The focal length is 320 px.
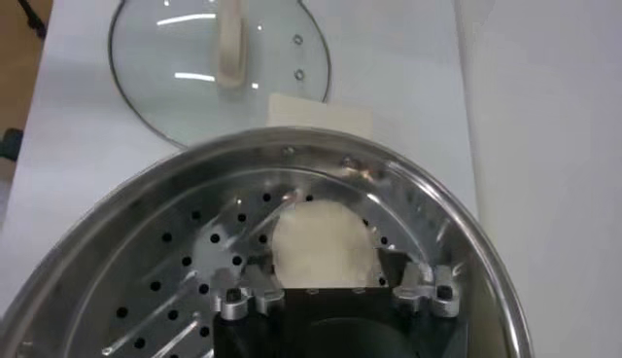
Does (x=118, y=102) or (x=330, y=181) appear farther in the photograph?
(x=118, y=102)

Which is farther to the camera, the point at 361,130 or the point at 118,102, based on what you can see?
the point at 118,102

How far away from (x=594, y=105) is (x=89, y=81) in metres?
0.596

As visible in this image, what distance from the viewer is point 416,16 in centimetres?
55.2

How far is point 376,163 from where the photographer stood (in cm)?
21.9

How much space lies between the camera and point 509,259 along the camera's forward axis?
1.485 ft

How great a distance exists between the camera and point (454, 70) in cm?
54.7

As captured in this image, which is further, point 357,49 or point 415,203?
point 357,49

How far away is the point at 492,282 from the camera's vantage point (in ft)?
0.711

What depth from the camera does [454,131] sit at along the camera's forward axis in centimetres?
51.5

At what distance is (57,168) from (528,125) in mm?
594

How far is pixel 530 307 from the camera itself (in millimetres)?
414

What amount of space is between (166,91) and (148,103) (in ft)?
0.089

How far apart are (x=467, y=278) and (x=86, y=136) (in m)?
0.418

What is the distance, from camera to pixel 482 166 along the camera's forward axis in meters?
0.511

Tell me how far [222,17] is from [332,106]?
0.765 ft

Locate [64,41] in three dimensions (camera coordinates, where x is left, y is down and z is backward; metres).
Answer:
(0.303, -0.174, -0.385)

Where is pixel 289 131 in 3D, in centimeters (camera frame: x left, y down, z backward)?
(1.5, -3.3, -20.1)

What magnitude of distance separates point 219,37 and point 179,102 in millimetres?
95

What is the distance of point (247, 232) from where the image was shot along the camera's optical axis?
0.247 meters

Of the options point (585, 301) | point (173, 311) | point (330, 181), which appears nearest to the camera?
point (173, 311)

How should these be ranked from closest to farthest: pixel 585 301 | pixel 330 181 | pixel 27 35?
pixel 330 181, pixel 585 301, pixel 27 35

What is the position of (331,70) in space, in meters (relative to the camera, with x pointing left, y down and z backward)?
(-0.028, -0.171, -0.477)
